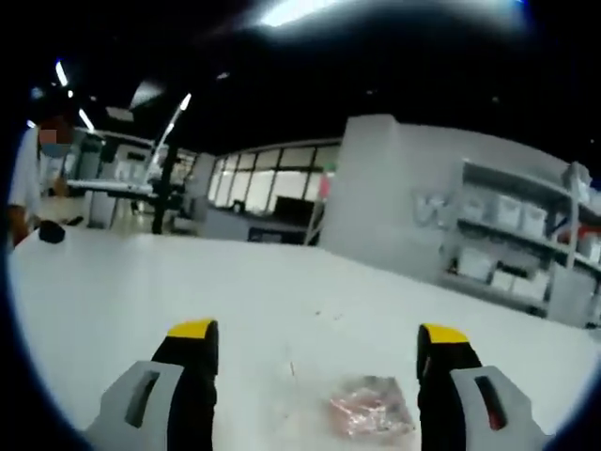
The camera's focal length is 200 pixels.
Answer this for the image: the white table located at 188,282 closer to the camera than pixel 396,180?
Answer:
Yep
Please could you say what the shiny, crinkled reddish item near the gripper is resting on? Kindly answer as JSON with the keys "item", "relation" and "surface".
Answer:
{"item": "shiny crinkled reddish item", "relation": "on", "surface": "white tabletop"}
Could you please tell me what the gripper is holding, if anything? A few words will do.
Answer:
Nothing; it appears empty.
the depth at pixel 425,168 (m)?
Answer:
Estimated at 2.16 m.
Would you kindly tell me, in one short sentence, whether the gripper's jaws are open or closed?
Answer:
The gripper's jaws are open.
